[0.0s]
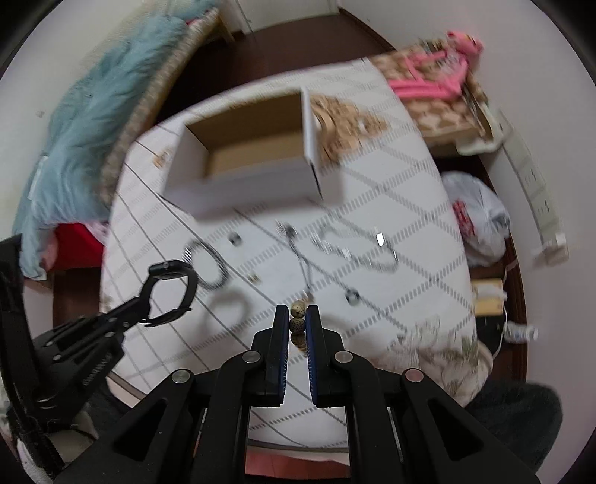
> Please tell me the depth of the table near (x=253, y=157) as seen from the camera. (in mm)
~297 mm.
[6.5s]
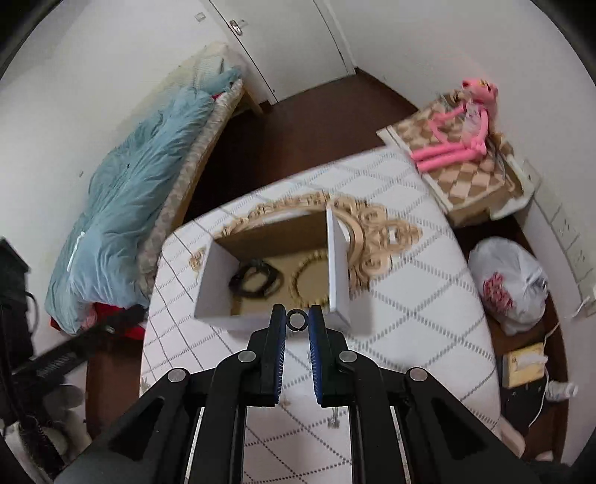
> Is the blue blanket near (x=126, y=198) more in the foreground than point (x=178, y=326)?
No.
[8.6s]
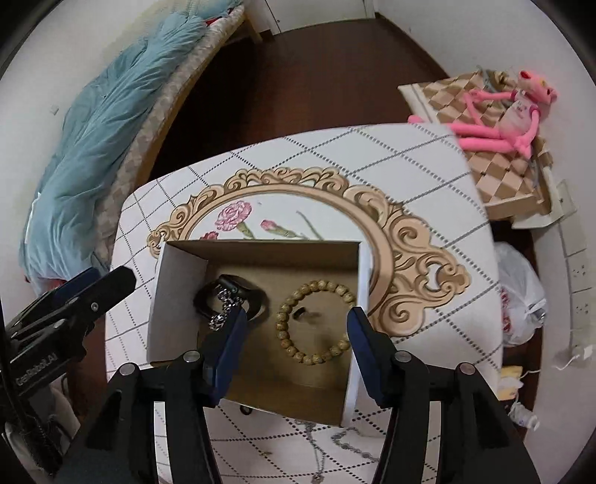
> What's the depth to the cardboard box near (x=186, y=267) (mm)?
~219 mm.
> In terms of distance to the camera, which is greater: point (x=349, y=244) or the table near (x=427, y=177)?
The table near (x=427, y=177).
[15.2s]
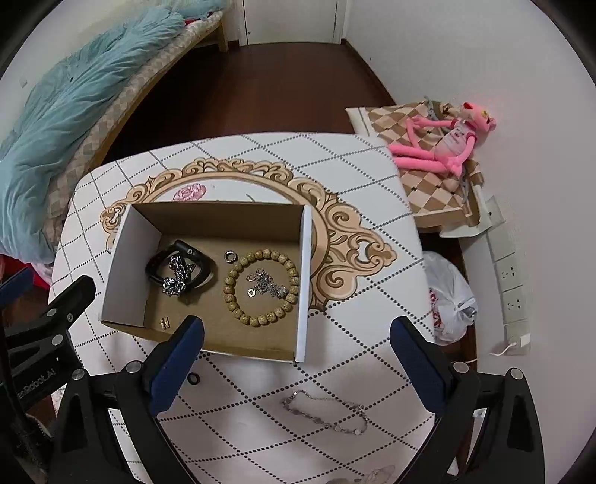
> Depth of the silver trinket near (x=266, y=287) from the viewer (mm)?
~227 mm.
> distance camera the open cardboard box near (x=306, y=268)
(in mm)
~163 mm.
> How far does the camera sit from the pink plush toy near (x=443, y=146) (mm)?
~520 mm.
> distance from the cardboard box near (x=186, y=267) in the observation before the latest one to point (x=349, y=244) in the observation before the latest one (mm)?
~166 mm.
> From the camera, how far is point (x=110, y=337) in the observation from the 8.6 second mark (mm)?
~290 mm.
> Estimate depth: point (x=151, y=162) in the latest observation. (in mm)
~294 mm.
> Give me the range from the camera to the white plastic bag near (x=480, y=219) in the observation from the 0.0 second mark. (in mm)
~435 mm.
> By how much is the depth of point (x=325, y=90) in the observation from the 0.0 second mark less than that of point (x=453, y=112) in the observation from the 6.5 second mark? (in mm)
196 mm.
